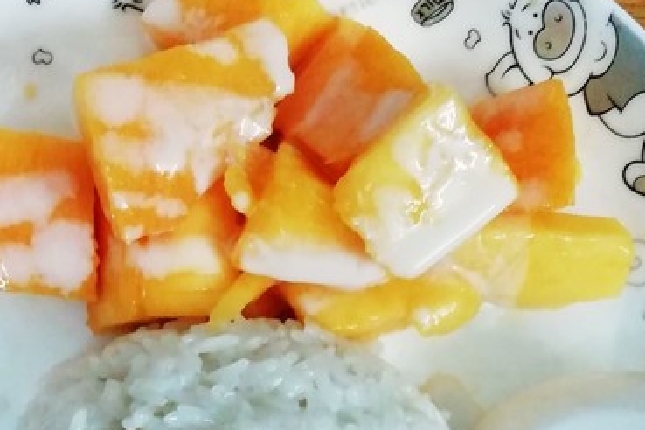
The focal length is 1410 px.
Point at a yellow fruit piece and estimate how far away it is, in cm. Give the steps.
Pixel: (177, 123)
Edge pixels: (98, 193), (280, 32)
Apparent size = sqrt((280 - 98)**2 + (193 - 32)**2) = 243 px
Real size ~ 4.7 cm
Depth = focal length * real size / apparent size = 1410 * 4.7 / 243 = 27.3 cm
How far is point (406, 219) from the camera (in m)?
0.27
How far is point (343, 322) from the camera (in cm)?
28.7
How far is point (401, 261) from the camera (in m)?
0.28
